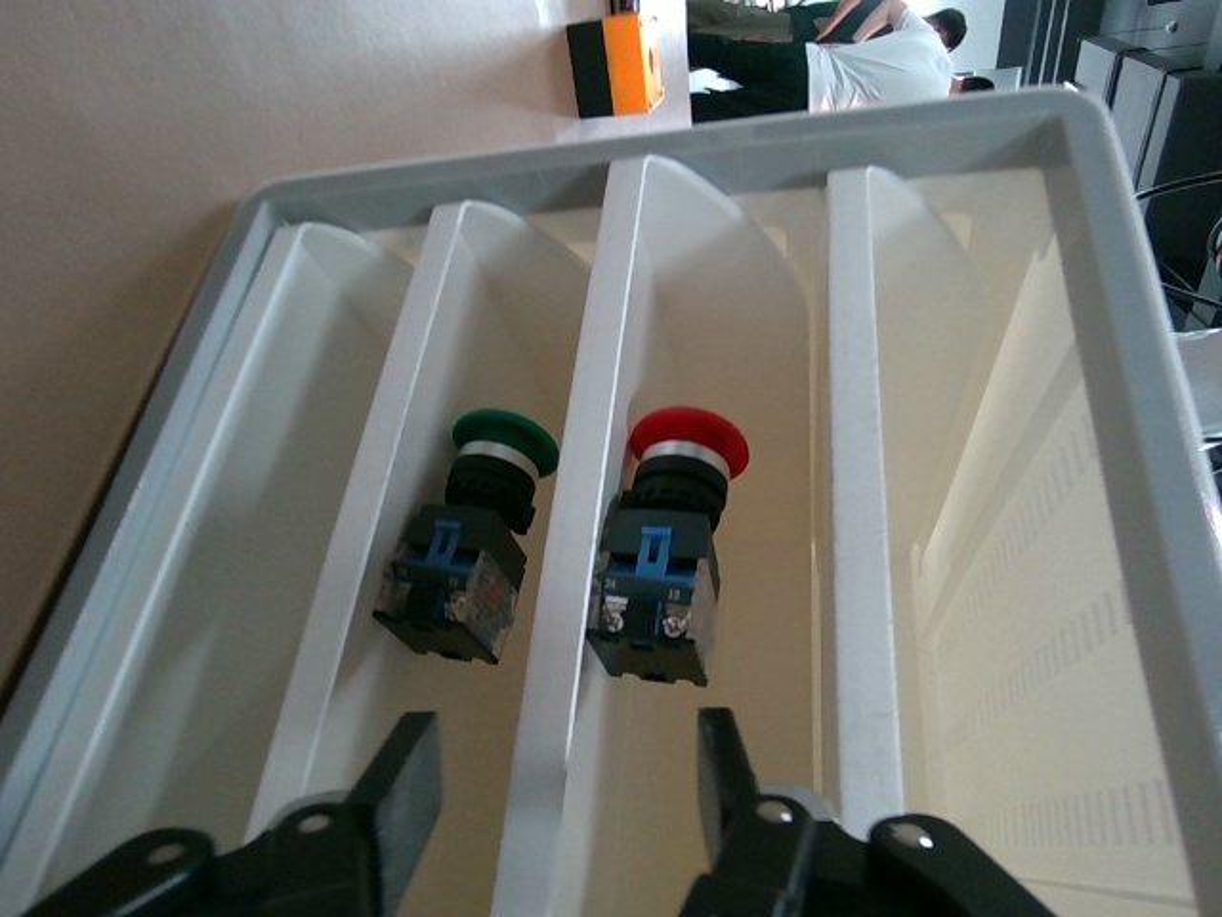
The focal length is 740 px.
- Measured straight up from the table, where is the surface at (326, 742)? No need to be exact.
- 0.09 metres
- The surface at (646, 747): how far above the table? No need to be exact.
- 0.16 metres
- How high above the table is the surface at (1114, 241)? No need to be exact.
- 0.28 metres
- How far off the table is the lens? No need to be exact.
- 0.21 metres
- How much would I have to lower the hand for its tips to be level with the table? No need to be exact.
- 0.16 metres
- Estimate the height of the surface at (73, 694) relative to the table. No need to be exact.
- 0.02 metres
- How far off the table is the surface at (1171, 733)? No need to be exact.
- 0.28 metres
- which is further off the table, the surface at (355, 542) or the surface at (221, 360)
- the surface at (355, 542)
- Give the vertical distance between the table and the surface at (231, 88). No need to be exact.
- 0.00 metres
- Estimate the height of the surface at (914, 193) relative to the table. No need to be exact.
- 0.24 metres
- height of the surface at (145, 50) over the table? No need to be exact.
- 0.00 metres
